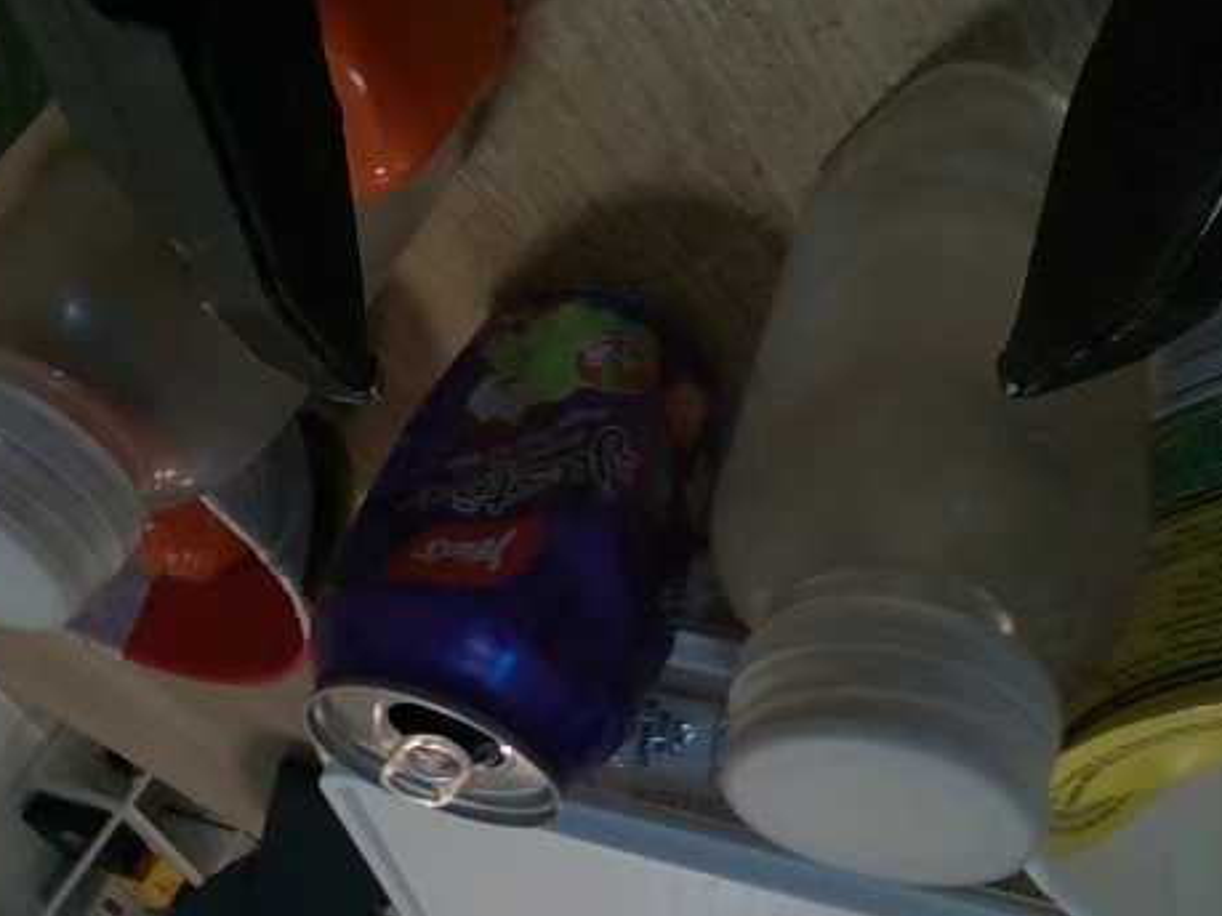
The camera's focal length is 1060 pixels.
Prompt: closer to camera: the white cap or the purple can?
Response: white cap

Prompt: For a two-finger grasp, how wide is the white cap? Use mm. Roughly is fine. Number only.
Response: 36

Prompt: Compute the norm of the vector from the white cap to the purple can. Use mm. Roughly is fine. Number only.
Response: 86

